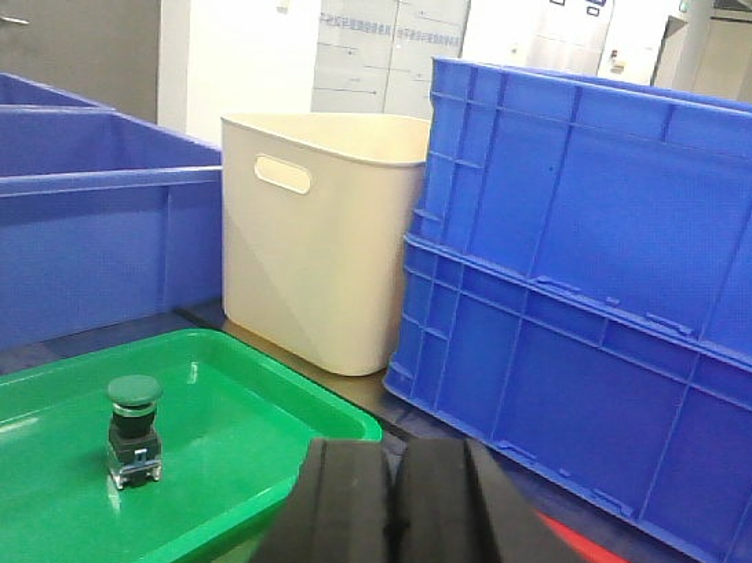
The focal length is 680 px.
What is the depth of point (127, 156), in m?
0.972
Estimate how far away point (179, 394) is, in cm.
62.4
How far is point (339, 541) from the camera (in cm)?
8.5
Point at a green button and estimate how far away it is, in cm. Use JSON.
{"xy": [138, 388], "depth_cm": 48.3}
